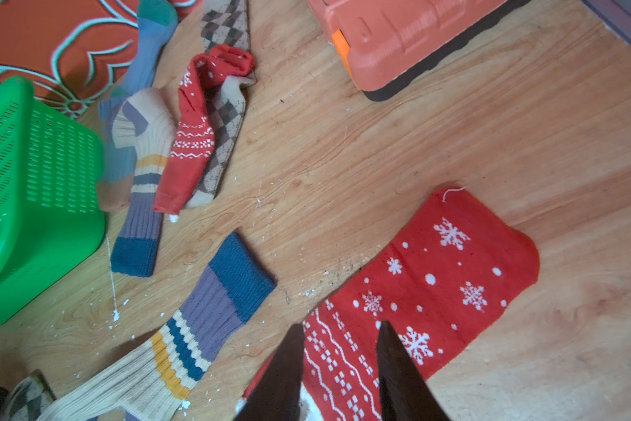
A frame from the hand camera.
Is it more than 94 centimeters in a straight line from the gripper's fingertips to the striped sock seen at [143, 124]?
[a] Yes
[b] No
Answer: [b]
Need to move the gripper toward the green basket seen at [50, 153] — which way sideways should it go?
[a] left
[b] right
Answer: [a]
Would the red sock seen at [228, 61] need to travel left to come in line with the gripper, which stays still?
[a] No
[b] Yes
Answer: [a]
Is the red sock seen at [228, 61] down or up from the green basket seen at [50, 153], going by the image?
[a] down
[b] up
Answer: [b]
